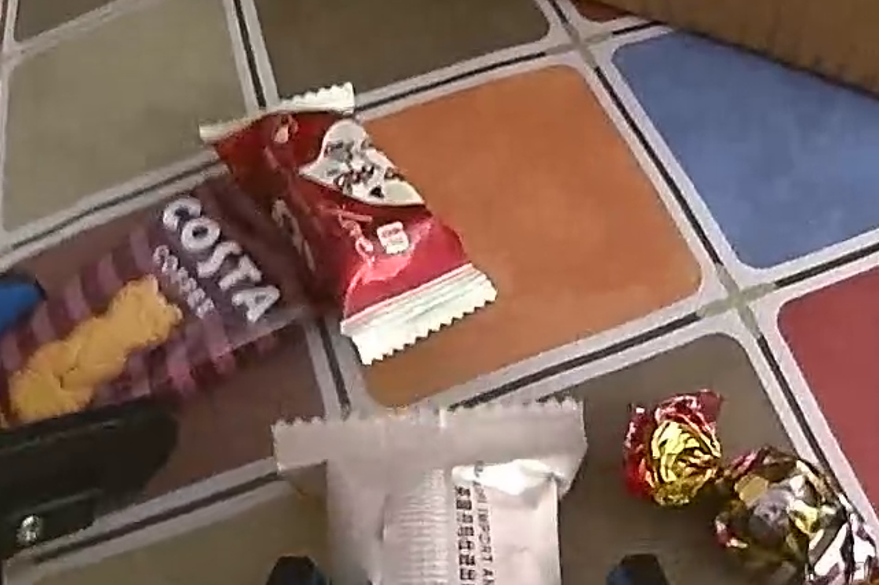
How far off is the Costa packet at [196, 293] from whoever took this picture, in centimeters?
15.4 cm
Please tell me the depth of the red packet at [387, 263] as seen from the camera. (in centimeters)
14.4 cm
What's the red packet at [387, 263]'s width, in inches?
0.9 in
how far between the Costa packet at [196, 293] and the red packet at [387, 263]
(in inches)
1.5 in
